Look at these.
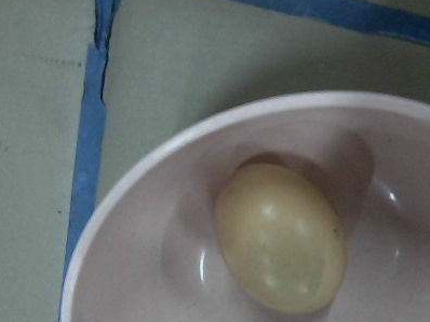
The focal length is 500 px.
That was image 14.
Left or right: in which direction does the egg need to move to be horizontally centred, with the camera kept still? Left.
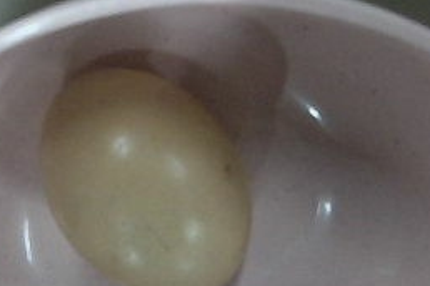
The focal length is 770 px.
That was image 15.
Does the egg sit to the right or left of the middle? Left.
